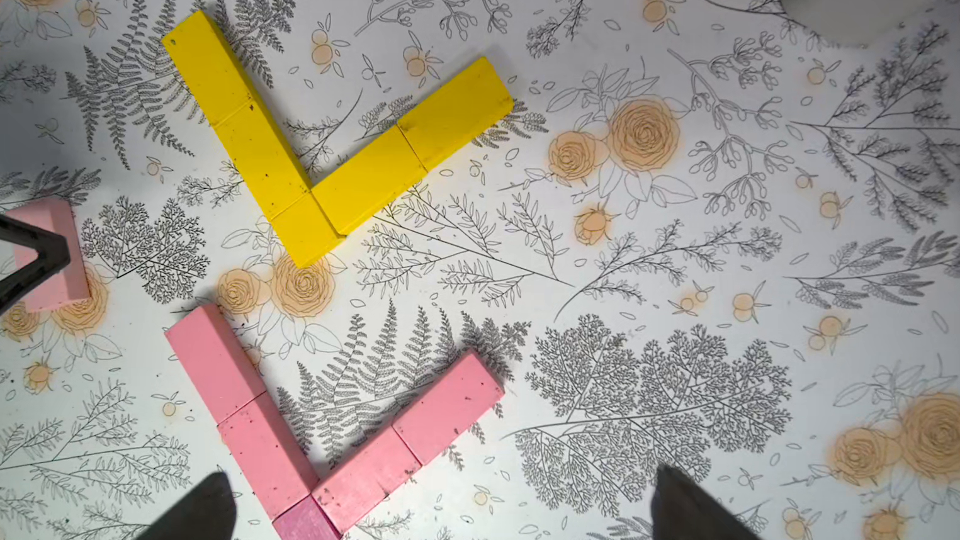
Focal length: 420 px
The axial distance from the jaws to the small magenta cube at column 304, row 528 is 9.1 centimetres.
The sideways and vertical offset from the gripper's axis to the small magenta cube at column 304, row 528 is 8.0 centimetres left and 15.6 centimetres down.
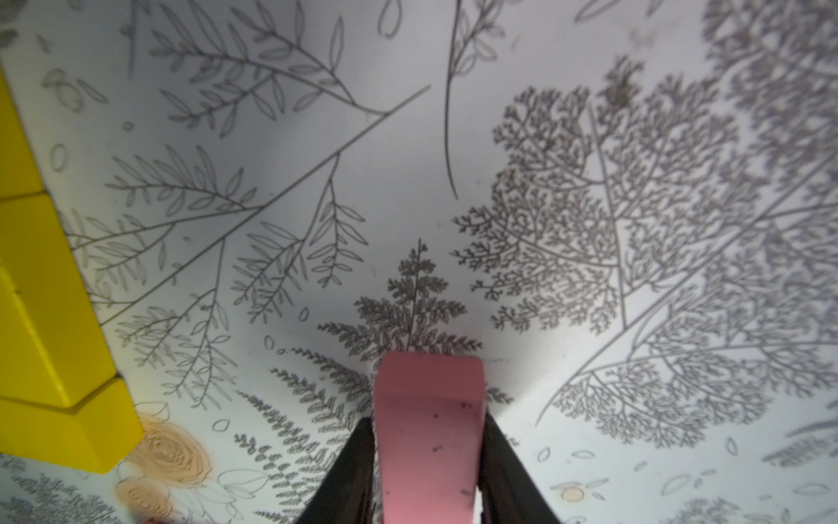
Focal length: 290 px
The sideways and vertical offset from the gripper's axis to the light pink block at column 429, row 395 is 0.1 centimetres right and 2.3 centimetres up.
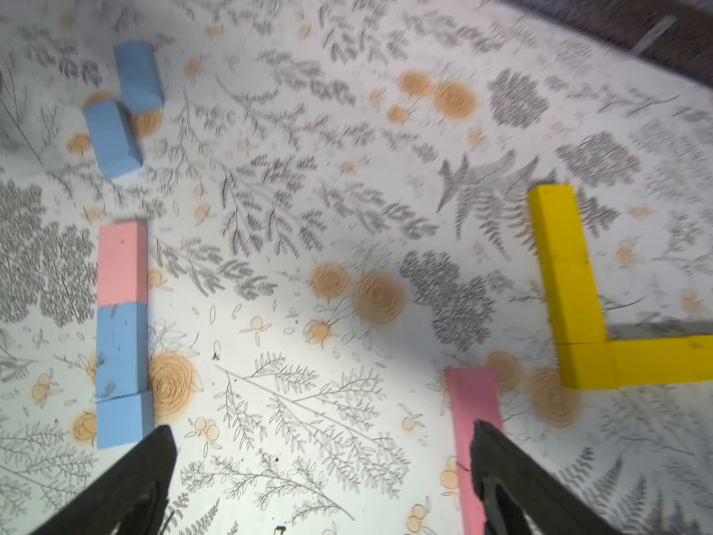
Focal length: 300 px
The sideways and vertical offset from the gripper's axis to the short blue block at column 118, row 154 is 17.3 centimetres left and 5.6 centimetres up.
